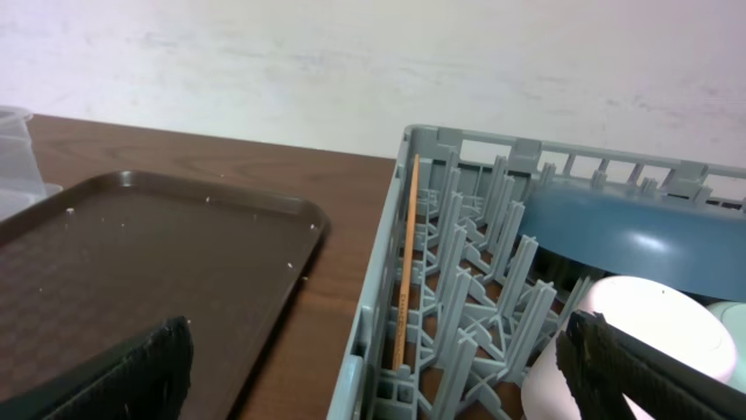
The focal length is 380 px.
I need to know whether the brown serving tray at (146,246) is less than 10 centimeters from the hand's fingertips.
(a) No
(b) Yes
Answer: a
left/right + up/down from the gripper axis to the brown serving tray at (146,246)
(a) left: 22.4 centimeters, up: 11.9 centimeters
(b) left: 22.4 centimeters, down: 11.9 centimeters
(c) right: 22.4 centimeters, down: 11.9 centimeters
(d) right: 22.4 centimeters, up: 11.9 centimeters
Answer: b
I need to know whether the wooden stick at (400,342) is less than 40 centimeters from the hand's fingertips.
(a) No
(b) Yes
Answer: b
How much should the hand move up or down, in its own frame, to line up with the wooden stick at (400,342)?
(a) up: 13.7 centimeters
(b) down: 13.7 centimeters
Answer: b
